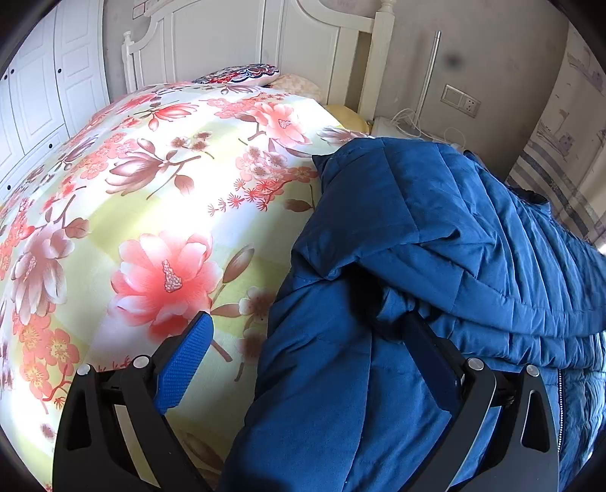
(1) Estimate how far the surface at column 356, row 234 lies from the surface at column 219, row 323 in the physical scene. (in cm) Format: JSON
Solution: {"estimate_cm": 8.3}
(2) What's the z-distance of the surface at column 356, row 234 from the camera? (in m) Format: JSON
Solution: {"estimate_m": 0.101}
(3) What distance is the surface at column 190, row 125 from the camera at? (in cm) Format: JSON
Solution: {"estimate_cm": 18.3}
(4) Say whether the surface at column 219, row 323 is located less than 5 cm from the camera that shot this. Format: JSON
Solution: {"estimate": false}
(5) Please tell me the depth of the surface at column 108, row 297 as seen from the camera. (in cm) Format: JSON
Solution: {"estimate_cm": 10.2}
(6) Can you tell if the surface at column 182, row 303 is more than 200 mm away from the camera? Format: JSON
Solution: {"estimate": false}
